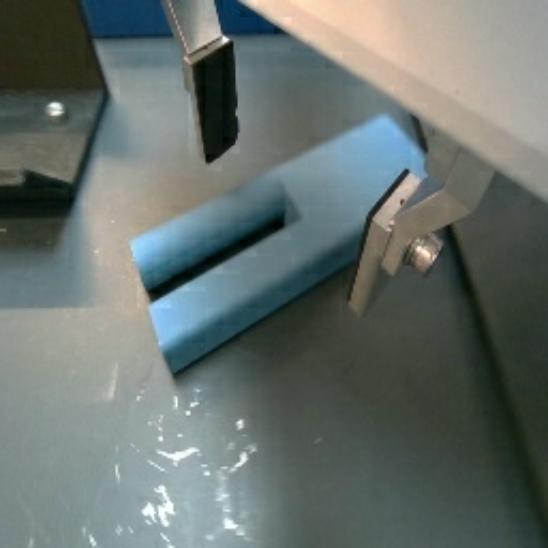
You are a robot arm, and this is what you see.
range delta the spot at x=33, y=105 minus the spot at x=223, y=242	54 mm
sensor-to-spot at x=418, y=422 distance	135 mm
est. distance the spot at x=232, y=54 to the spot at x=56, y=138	132 mm
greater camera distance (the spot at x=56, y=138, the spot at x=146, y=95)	The spot at x=146, y=95
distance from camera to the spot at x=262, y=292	141 mm
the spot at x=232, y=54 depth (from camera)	138 mm
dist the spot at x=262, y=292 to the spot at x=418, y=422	75 mm
